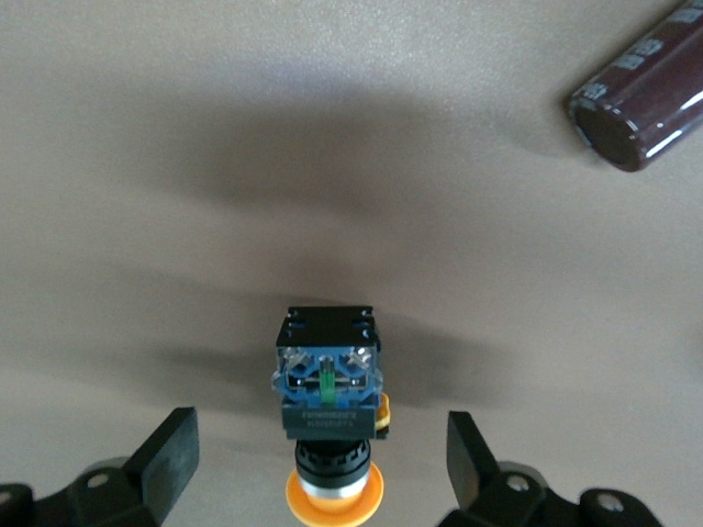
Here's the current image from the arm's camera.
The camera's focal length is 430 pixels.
The spot at pixel (372, 483) and the button seen at (328, 384): which of them is farther from the lens?
(A) the spot at pixel (372, 483)
(B) the button seen at (328, 384)
=> A
Say whether the spot at pixel (44, 41) sits closer to the lens than the spot at pixel (230, 367) does.
(A) No
(B) Yes
=> B
If I'm looking through this camera, how far away is the spot at pixel (540, 198)?
(A) 0.075 m
(B) 0.285 m
(C) 0.146 m
(D) 0.039 m
=> C
